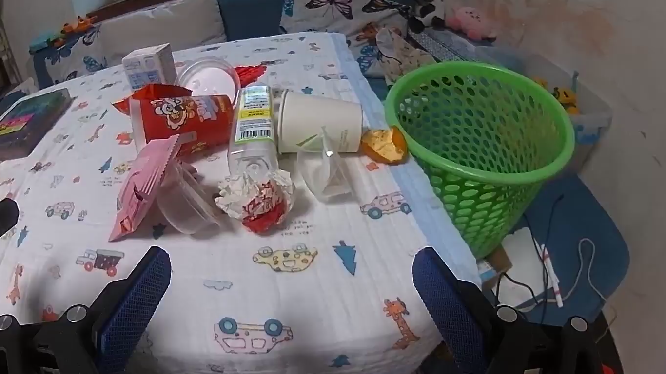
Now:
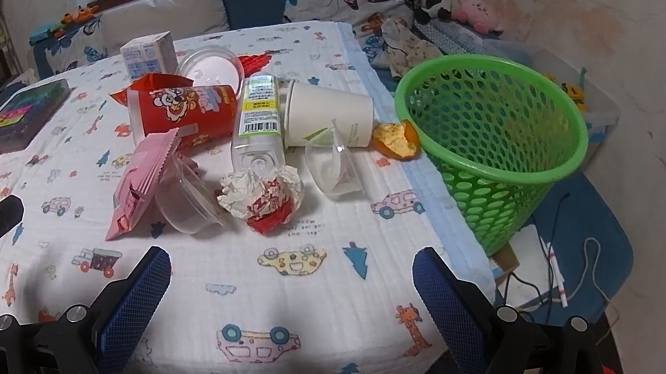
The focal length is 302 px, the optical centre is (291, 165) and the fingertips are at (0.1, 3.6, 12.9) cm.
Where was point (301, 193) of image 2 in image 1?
[293, 195]
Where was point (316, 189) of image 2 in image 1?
[308, 192]
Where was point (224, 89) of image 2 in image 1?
[221, 99]
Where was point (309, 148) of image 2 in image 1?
[301, 154]
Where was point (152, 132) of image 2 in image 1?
[153, 138]
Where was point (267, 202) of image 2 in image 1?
[261, 203]
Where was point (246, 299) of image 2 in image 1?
[241, 294]
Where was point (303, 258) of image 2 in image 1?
[295, 256]
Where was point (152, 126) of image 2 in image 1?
[153, 134]
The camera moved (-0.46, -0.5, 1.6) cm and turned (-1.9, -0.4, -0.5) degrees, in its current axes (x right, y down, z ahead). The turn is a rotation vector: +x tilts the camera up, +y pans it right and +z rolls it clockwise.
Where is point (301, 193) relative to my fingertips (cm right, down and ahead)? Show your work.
Match in image 1: (293, 195)
Lens distortion: small
With the camera's turn undone = (293, 195) rotated by (1.9, 0.4, 0.5) degrees = (295, 185)
Shift in y = 185 - 193 = -8 px, too small to triangulate
Estimated depth ≈ 23.3 cm
Right of the camera = (x - centre x) × depth / focal length = (301 - 291) × 23.3 / 302 = 0.8 cm
Down from the camera = (y - centre y) × depth / focal length = (193 - 165) × 23.3 / 302 = 2.2 cm
Offset = (right, down, depth) - fingertips = (0.8, 2.2, 23.3) - (0.1, 3.6, 12.9) = (0.7, -1.4, 10.4) cm
Between the fingers? no
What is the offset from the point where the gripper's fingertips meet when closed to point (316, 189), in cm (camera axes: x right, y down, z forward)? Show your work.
Match in image 1: (308, 192)
Lens distortion: small
With the camera's turn undone = (308, 192) rotated by (1.9, 0.4, 0.5) degrees = (310, 182)
Shift in y = 182 - 189 = -7 px, too small to triangulate
Estimated depth ≈ 26.9 cm
Right of the camera = (x - centre x) × depth / focal length = (316 - 291) × 26.9 / 302 = 2.2 cm
Down from the camera = (y - centre y) × depth / focal length = (189 - 165) × 26.9 / 302 = 2.1 cm
Offset = (right, down, depth) - fingertips = (2.2, 2.1, 26.9) - (0.1, 3.6, 12.9) = (2.1, -1.5, 14.0) cm
Between the fingers? no
